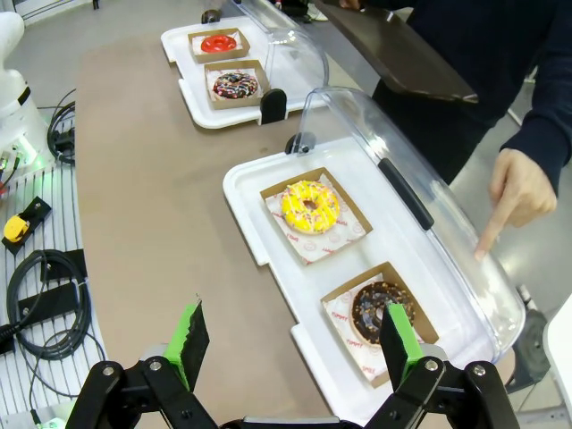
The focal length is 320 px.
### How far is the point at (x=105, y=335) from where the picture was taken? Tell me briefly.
Roughly 391 millimeters.

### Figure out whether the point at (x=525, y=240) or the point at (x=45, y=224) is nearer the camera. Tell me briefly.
The point at (x=45, y=224).

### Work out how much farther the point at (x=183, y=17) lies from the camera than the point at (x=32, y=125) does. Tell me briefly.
The point at (x=183, y=17) sits 1774 millimeters further back.

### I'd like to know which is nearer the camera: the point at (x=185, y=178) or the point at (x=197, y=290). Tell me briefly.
The closer one is the point at (x=197, y=290).

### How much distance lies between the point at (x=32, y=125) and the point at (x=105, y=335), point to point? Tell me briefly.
It comes to 616 millimeters.

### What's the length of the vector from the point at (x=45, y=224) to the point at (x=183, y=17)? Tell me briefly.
I get 2594 millimeters.

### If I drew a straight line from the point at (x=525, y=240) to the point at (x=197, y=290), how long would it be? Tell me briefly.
Estimated: 2142 millimeters.

